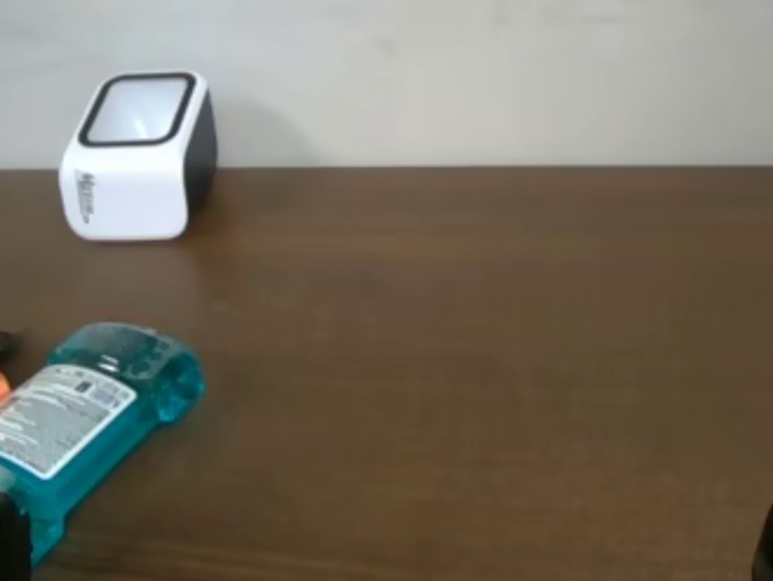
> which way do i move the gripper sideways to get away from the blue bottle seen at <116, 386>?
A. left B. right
B
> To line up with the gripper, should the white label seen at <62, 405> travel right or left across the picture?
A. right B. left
A
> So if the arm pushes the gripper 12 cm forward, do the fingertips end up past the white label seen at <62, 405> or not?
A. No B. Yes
A
